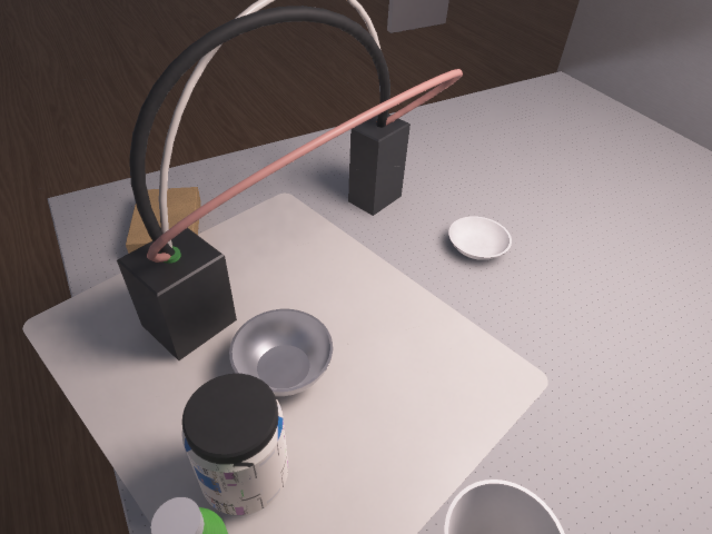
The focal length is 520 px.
**how far apart the bowl at pixel column 283, row 349 and the jar at pixel column 236, row 443
I need it in m. Round it.**
about 0.20 metres

**At what distance from the camera does the jar at pixel column 236, row 443 appear (m)? Round it.**
about 0.40 metres

**Relative to the camera, is point column 125, row 322 farther off than point column 378, row 110?**
yes

**Order point column 267, row 475 and the bowl at pixel column 283, row 349 by distance to the camera: which is closest?**
point column 267, row 475

**what is the distance from camera to point column 59, row 83 minus the distance to point column 513, row 240
I need it in m. Round it.**
about 1.64 metres

**Does point column 626, row 333 appear deeper in the image than point column 393, row 167?**
no

